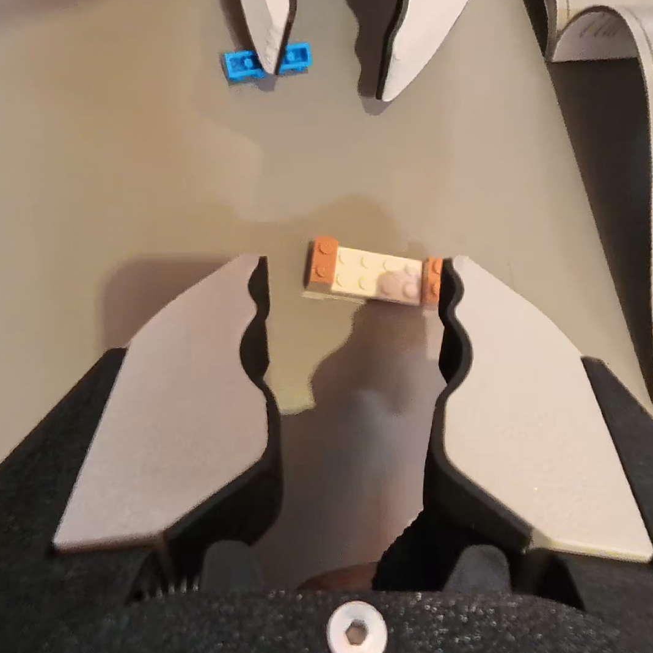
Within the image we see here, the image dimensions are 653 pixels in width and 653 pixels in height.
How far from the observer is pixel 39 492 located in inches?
2.80

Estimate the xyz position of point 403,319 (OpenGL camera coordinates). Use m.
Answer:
(0.028, 0.003, -0.176)

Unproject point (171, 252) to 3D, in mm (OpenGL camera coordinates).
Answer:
(-52, 26, -168)

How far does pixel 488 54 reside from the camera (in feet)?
0.67

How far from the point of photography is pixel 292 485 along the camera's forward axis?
0.16 meters

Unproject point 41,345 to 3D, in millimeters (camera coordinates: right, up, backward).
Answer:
(-86, -5, -157)

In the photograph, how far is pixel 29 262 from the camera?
0.528 feet

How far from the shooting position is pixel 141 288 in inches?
6.48

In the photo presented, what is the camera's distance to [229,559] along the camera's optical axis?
0.204 feet

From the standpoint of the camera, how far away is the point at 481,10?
208 millimetres

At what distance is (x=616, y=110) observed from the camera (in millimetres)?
209

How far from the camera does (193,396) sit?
0.279 ft
